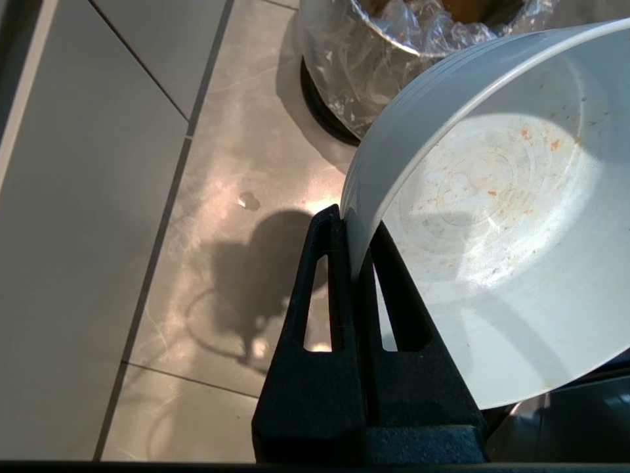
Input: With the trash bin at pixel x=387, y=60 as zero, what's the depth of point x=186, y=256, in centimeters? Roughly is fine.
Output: approx. 24 centimeters
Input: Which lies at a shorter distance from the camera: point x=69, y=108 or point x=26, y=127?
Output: point x=26, y=127
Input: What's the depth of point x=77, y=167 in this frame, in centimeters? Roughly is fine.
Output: approx. 31 centimeters
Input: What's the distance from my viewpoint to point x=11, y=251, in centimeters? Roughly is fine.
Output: approx. 25 centimeters
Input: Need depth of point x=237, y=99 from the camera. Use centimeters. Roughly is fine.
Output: approx. 65 centimeters
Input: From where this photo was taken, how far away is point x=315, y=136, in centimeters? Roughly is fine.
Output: approx. 65 centimeters
